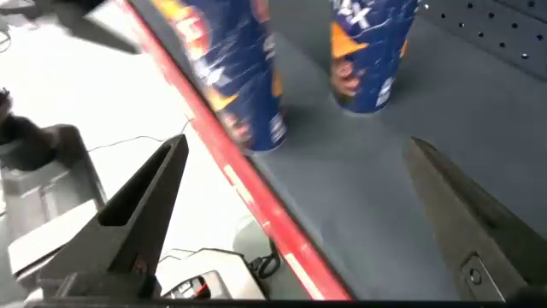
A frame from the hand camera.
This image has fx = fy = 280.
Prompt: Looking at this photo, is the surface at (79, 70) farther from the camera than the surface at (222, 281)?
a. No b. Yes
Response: b

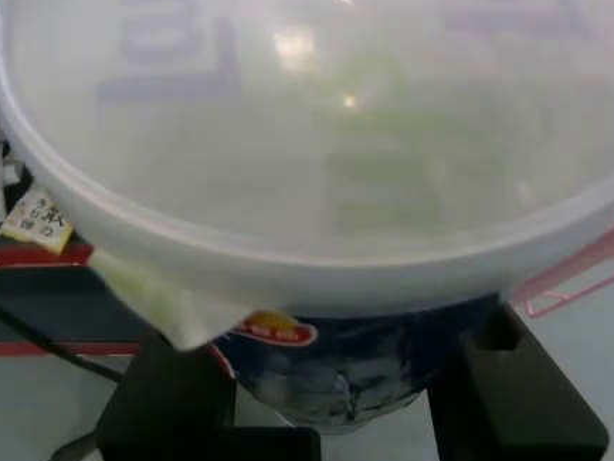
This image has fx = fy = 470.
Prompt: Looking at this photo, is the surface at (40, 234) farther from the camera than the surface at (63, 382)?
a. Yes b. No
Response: b

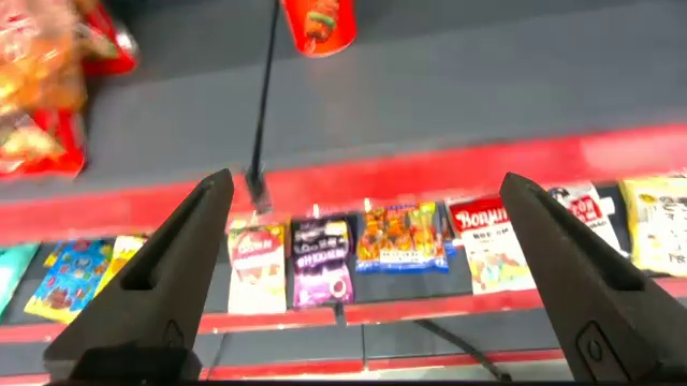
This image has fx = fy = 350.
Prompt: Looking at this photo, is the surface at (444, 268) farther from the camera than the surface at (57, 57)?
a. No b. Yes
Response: b

